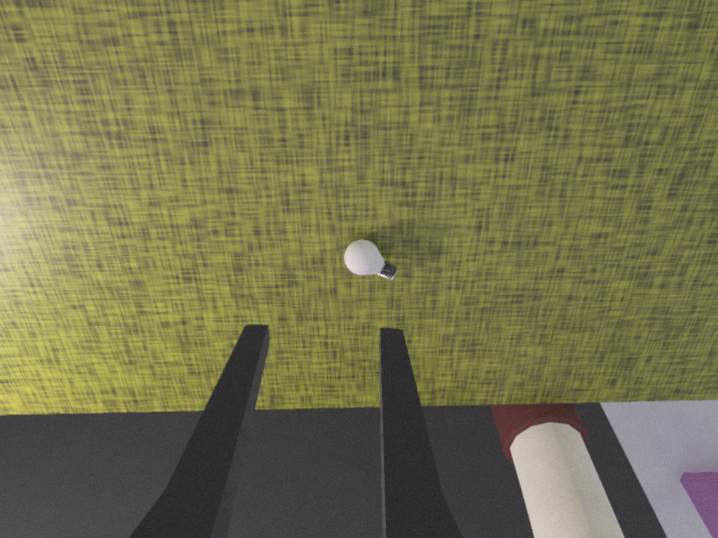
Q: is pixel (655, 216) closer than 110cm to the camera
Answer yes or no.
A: yes
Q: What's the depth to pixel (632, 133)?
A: 42.5cm
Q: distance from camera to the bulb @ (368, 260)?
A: 45.2cm
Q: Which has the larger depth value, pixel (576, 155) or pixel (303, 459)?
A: pixel (303, 459)
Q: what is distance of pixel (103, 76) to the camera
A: 39.4cm
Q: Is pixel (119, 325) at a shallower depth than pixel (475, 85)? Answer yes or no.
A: no
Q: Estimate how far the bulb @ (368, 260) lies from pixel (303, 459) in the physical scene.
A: 56.7cm
